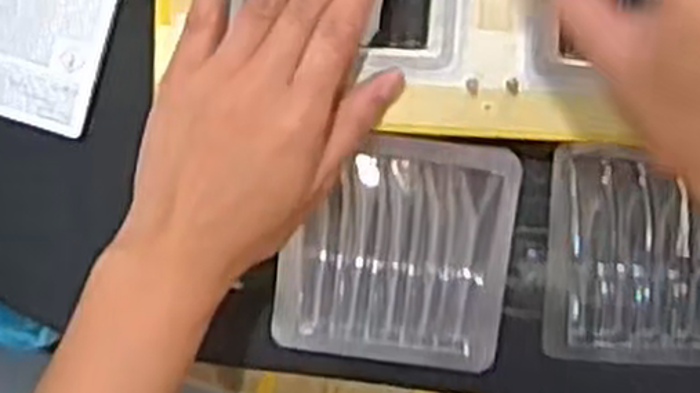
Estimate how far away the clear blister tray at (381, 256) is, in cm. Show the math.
Endpoints: (276, 260), (506, 290)
True span ≈ 10.6 cm
Span in pixels = √((506 - 276)² + (290 - 260)²) = 232 px
Focal length ≈ 1110 px
Depth = focal length · true span / span in pixels = 1110 · 10.6 / 232 = 50.7 cm
